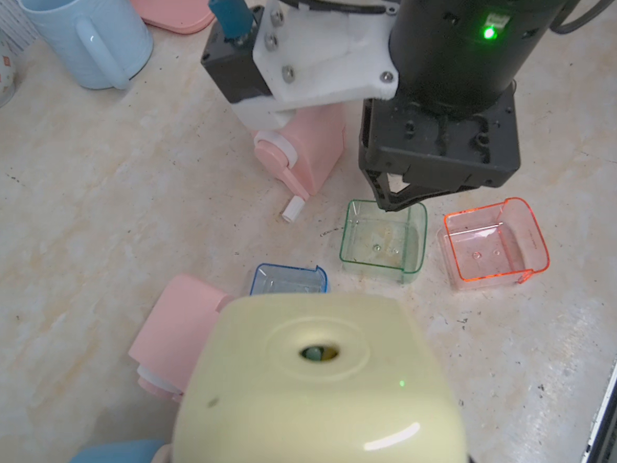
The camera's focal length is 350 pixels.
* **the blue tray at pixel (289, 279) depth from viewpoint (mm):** 275
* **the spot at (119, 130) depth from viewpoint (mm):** 371
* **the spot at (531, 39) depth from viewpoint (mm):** 125
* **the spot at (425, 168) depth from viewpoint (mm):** 156
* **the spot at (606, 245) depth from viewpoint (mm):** 263
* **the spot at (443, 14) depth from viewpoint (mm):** 123
